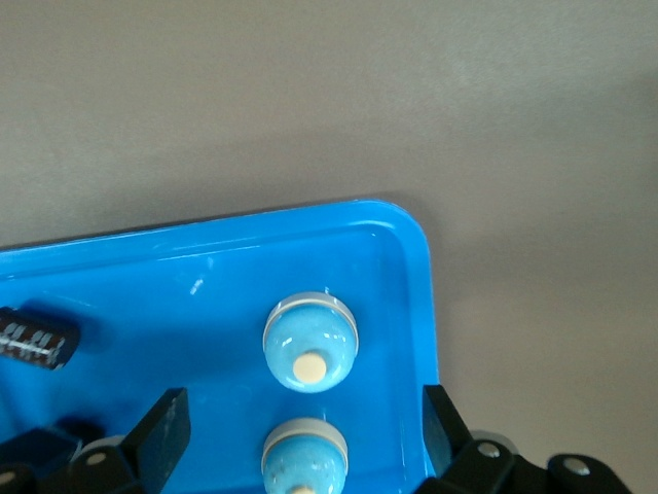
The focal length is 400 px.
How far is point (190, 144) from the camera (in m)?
0.25
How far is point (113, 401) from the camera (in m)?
0.29
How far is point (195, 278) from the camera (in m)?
0.27
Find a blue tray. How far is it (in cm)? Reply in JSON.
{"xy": [172, 303], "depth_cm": 27.0}
